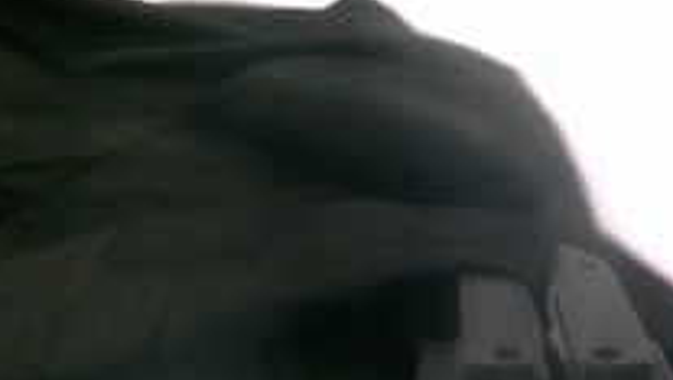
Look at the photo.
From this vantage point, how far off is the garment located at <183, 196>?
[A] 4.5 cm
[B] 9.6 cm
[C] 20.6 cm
[C]
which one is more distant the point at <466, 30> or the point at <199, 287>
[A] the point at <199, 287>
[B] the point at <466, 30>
[B]
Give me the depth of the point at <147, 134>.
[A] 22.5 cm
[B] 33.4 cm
[A]
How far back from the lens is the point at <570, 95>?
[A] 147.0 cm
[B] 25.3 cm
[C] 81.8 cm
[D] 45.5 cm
[B]
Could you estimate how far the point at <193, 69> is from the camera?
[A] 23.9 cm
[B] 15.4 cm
[A]
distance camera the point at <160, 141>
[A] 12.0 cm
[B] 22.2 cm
[B]
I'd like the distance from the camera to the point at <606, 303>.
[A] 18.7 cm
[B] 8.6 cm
[B]
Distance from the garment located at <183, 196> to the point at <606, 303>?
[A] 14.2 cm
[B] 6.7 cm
[A]
